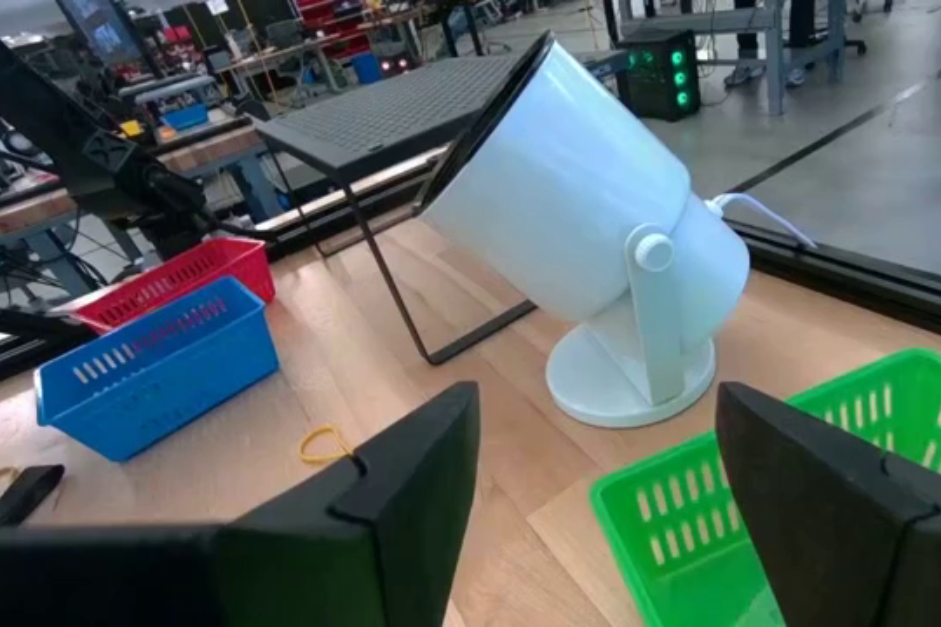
What left-right shift would put the TCP in line with the green basket at column 905, row 401 in centimeters?
13.7 centimetres right
Is the green basket at column 905, row 401 beyond where the jaws end up after a 23 centimetres advance along their pointing direction?
No
how far is the white cup-like lamp away from the gripper tips
Measure in centimeters.
14.3 centimetres
Please report the left/right offset of the blue basket at column 133, row 384 from the gripper. Measure in centimeters.
29.6 centimetres left
